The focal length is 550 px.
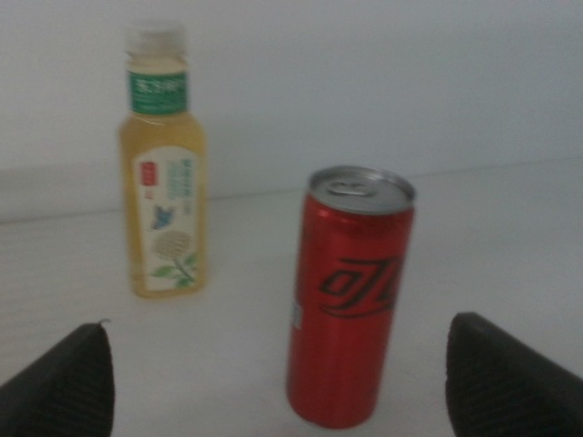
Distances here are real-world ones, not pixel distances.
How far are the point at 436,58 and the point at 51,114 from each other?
410mm

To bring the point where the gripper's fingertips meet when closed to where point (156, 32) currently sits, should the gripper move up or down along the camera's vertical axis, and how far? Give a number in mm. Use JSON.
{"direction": "up", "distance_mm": 151}

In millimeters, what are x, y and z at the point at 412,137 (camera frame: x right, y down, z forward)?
(143, -96, 662)

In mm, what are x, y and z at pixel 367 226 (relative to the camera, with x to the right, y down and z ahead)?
(36, 4, 261)

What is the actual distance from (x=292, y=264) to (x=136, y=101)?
7.84 inches

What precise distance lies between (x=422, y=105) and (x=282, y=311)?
33.5 centimetres

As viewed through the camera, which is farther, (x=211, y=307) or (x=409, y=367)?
(x=211, y=307)

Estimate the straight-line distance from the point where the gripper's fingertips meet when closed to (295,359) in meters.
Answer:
0.213

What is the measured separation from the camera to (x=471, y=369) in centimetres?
10.9

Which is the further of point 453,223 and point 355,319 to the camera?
point 453,223

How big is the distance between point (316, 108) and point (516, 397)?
53.0 centimetres

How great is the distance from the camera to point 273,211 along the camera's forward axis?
574mm

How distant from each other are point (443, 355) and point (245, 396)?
0.144 meters

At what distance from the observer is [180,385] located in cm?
35.4

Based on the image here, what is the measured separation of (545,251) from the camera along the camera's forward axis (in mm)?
527

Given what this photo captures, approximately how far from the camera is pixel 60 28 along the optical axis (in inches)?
18.79

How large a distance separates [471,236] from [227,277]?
0.248 metres

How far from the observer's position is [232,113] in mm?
571

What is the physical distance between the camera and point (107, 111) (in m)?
0.525

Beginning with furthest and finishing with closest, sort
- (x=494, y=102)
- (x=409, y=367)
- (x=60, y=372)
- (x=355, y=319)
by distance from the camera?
(x=494, y=102), (x=409, y=367), (x=355, y=319), (x=60, y=372)

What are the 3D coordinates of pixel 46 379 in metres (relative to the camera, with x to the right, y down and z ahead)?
(-0.040, 0.026, 0.089)

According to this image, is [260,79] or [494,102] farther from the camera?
[494,102]

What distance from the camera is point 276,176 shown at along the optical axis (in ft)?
2.051

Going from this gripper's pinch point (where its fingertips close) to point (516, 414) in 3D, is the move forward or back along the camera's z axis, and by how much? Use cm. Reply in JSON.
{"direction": "back", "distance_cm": 2.7}

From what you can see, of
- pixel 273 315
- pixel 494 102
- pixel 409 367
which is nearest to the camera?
pixel 409 367

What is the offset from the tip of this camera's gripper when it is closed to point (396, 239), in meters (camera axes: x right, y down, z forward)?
(0.053, -0.021, 0.149)

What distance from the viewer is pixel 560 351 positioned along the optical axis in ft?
1.327
